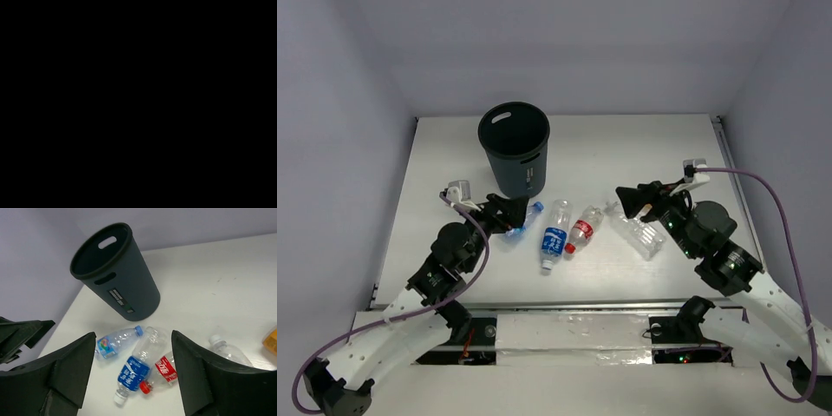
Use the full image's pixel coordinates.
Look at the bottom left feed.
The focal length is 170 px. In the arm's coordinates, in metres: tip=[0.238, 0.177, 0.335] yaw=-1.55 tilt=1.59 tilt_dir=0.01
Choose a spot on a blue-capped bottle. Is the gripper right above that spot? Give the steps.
Blue-capped bottle: at (117, 342)
Where the gripper would land: (205, 409)
Error right in the image ≈ -0.198 m
Error up in the image ≈ 0.191 m
Image right, in the arm's axes = (cos(yaw), sin(yaw)) = (cos(-1.55), sin(-1.55)) = (0.021, -1.000)
Image up, in the arm's axes = (-sin(yaw), cos(yaw)) = (1.000, 0.021)
Move = error right × image right + error up × image up = -0.198 × (0.021, -1.000) + 0.191 × (1.000, 0.021) = (0.187, 0.202) m
Target = tip + move = (0.238, 0.177) + (0.187, 0.202) = (0.425, 0.379) m
Length of the move = √(0.187² + 0.202²) = 0.275 m
Lined up (within 0.02 m)? 0.275 ≥ 0.02, so no
